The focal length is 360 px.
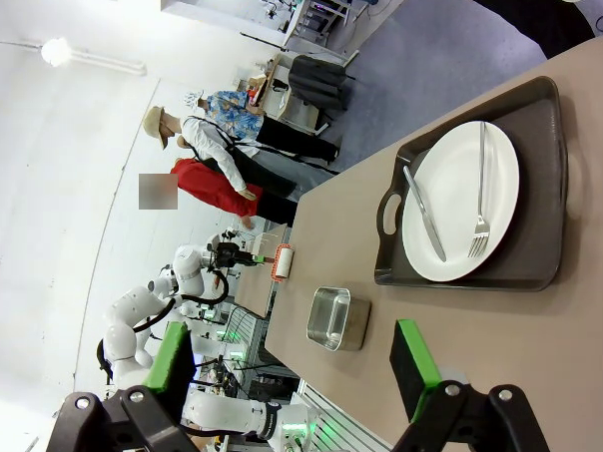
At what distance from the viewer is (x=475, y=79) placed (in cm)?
185.8

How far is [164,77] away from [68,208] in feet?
6.95

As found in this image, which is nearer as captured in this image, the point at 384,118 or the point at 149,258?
the point at 384,118

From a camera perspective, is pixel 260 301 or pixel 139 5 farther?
pixel 139 5

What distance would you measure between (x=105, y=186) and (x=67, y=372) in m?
2.35

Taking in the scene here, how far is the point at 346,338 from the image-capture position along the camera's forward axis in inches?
26.10

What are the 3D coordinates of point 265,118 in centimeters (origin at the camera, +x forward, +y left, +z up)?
(379.1, 39.2, 116.4)

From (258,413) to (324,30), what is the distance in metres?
5.04

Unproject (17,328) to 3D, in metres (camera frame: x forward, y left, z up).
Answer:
(3.305, 3.444, -1.225)

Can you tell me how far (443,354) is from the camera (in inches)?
18.77

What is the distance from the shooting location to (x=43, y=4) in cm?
290.4

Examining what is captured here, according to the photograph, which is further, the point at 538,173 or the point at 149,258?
the point at 149,258

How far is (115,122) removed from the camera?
4067 mm

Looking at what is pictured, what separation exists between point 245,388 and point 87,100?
4.02m

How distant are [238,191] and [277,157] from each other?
34.1 centimetres

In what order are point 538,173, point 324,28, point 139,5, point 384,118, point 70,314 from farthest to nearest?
point 324,28 → point 70,314 → point 139,5 → point 384,118 → point 538,173

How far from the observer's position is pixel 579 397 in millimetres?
260

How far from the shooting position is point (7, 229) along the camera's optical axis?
3378 millimetres

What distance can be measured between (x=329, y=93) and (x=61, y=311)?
4059mm

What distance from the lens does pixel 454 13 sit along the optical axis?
2.20m

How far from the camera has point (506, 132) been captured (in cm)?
47.5

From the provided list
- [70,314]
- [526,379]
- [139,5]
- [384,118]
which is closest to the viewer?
[526,379]

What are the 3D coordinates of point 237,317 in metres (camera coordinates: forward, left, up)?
(2.681, 0.491, -0.699)
